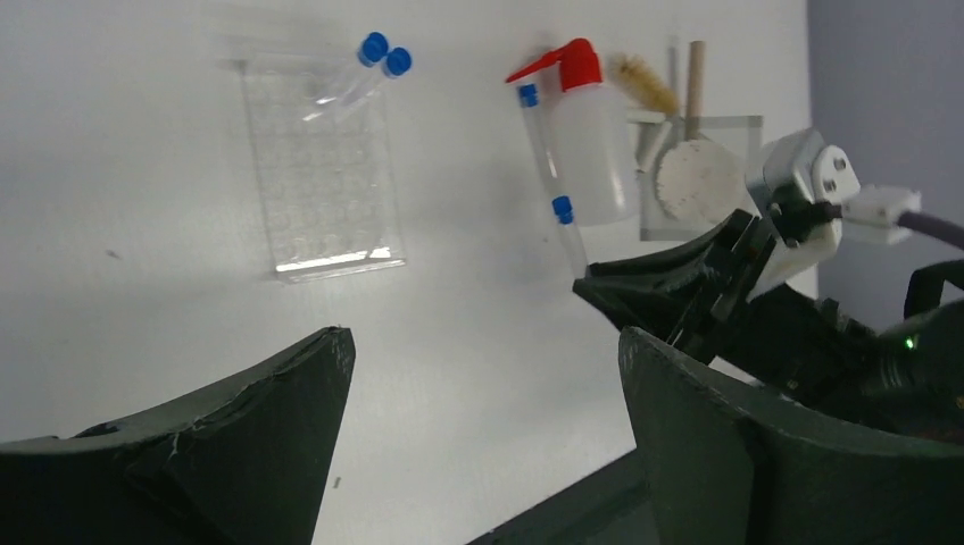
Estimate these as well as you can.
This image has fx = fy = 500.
If a line-scan sensor read this frame column by column starting from the left edge, which would it capture first, the blue cap at (373,50) or the squeeze bottle at (587,119)?
Options: the squeeze bottle | the blue cap
Answer: the blue cap
If the wrist camera were rolled a full turn about its viewing axis before the shot, which side of the squeeze bottle at (587,119) would the blue cap at (373,50) appear on, left or right?
Options: left | right
Answer: left
